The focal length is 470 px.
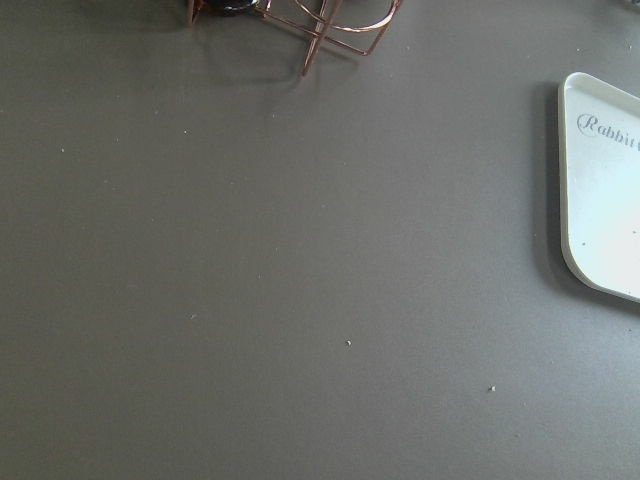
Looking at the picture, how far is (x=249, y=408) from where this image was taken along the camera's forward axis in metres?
0.272

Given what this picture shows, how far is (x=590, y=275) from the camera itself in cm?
39.0

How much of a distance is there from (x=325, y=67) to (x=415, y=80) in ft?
0.267

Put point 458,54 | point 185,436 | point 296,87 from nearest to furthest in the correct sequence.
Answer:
point 185,436 < point 296,87 < point 458,54

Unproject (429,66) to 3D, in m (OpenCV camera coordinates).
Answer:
(0.095, -0.153, 0.404)

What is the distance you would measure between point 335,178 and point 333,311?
9.8 cm

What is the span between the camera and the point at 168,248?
284 mm

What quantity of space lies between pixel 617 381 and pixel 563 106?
9.63 inches

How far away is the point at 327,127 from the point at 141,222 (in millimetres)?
152

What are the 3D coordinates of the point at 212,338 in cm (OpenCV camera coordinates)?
(-6.4, 5.7, 27.7)

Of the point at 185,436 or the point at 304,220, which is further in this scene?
the point at 304,220

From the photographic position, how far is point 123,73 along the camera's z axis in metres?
0.308

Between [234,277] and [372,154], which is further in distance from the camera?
[372,154]

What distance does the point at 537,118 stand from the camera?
0.432 meters

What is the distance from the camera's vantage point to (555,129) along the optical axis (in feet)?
1.430

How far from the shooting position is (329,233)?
1.063ft

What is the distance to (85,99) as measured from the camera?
0.294m

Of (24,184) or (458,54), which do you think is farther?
(458,54)

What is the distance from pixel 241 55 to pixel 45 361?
240mm

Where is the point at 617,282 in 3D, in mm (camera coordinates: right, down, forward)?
(256, 34, 399)

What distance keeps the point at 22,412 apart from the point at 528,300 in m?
0.342

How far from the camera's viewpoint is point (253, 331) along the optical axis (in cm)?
28.6

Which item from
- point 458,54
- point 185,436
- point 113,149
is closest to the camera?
point 185,436
